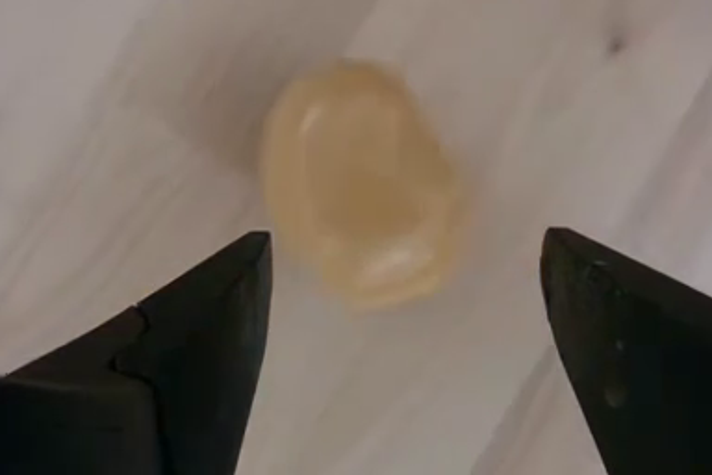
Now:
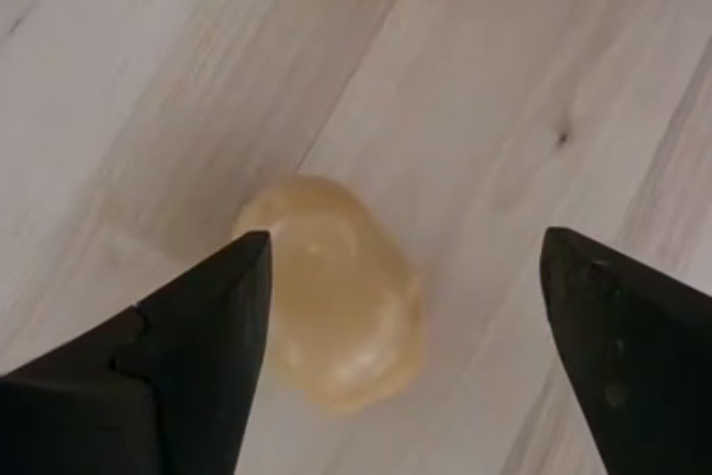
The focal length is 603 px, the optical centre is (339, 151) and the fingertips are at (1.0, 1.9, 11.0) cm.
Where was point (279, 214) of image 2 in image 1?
[316, 102]
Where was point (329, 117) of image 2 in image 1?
[370, 12]
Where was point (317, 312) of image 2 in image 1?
[352, 204]
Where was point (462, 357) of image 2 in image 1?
[499, 260]
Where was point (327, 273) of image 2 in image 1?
[365, 164]
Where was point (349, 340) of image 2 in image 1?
[383, 237]
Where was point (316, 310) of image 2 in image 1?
[351, 202]
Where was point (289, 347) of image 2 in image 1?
[320, 240]
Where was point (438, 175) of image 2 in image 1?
[484, 74]
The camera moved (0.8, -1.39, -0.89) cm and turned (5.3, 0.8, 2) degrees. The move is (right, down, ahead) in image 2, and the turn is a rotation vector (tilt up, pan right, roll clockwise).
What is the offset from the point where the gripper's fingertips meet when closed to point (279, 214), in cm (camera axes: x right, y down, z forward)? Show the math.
Same point in image 1: (316, 102)
Lens distortion: small
Corrected for the turn = (316, 102) rotated by (-5.3, -0.8, -2) degrees = (307, 159)
Disparity in y = 159 − 214 = -55 px
Pixels from centre = 159 − 151 = 8 px
Depth = (focal length × move down − pixels from centre × move ahead) / disparity = (603 × (-1.39) − 8 × (-0.89)) / (-55) = (-838.17 − (-7.12)) / (-55) = -831.05 / (-55) = 15.1 cm
Right of the camera = (x − centre x) × depth / focal length = (279 − 339) × 15.1 / 603 = -1.5 cm
Down from the camera = (y − centre y) × depth / focal length = (214 − 151) × 15.1 / 603 = 1.6 cm
Offset = (right, down, depth) − fingertips = (-1.5, 1.6, 15.1) − (1.0, 1.9, 11.0) = (-2.5, -0.3, 4.1) cm
Would the fingertips close on that exact spot? no
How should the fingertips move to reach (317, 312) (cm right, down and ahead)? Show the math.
Same point in image 1: (352, 204)
Lens distortion: small
Corrected for the turn = (352, 204) rotated by (-5.3, -0.8, -2) degrees = (347, 260)
Disparity in y = 260 − 312 = -52 px
Pixels from centre = 260 − 151 = 109 px
Depth = (focal length × move down − pixels from centre × move ahead) / disparity = (603 × (-1.39) − 109 × (-0.89)) / (-52) = (-838.17 − (-97.01)) / (-52) = -741.16 / (-52) = 14.3 cm
Right of the camera = (x − centre x) × depth / focal length = (317 − 339) × 14.3 / 603 = -0.5 cm
Down from the camera = (y − centre y) × depth / focal length = (312 − 151) × 14.3 / 603 = 3.8 cm
Offset = (right, down, depth) − fingertips = (-0.5, 3.8, 14.3) − (1.0, 1.9, 11.0) = (-1.5, 1.9, 3.3) cm
Would the fingertips close on that exact spot? no
